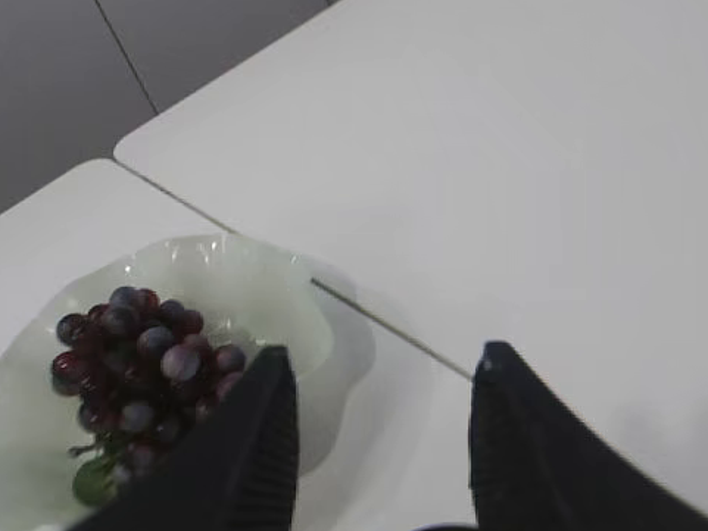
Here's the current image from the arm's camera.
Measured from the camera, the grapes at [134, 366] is 0.390 metres away.
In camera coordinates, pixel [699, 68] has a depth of 0.594 metres.
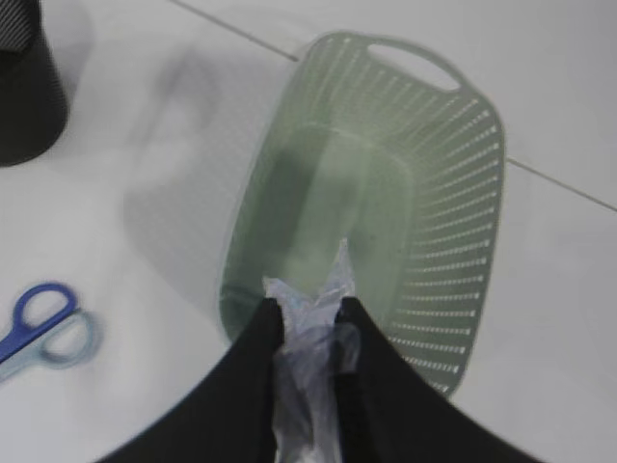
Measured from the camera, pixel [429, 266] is 0.339 metres away.
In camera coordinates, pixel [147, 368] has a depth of 0.301 metres.
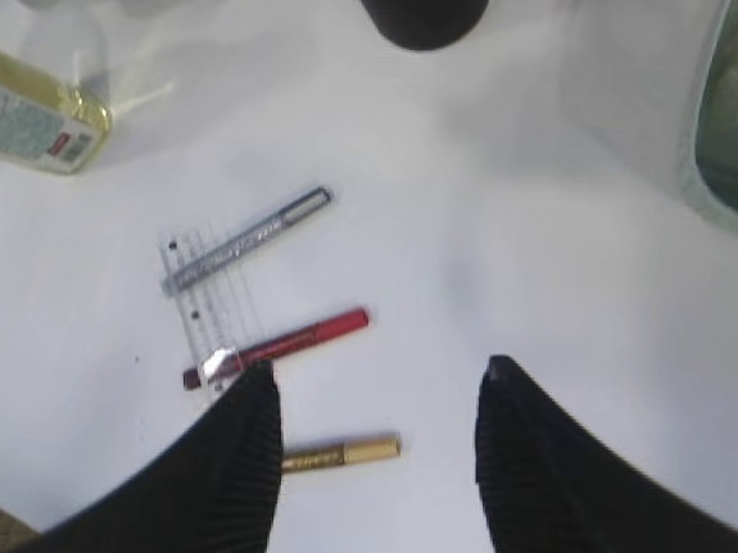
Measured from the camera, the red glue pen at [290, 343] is 0.395 metres away.
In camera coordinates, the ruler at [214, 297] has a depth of 0.421 metres.
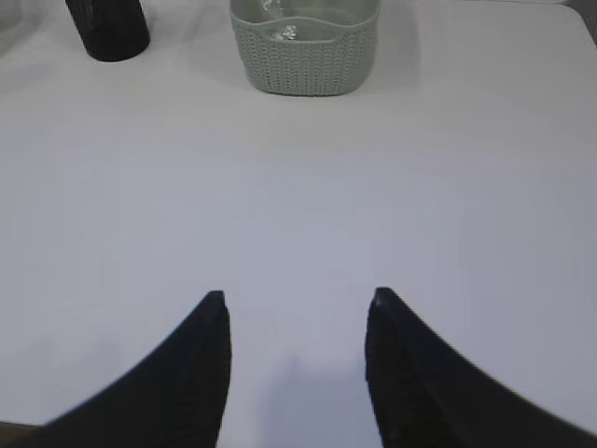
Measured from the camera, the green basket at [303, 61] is 0.462 metres away.
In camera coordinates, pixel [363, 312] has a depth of 0.350 metres.
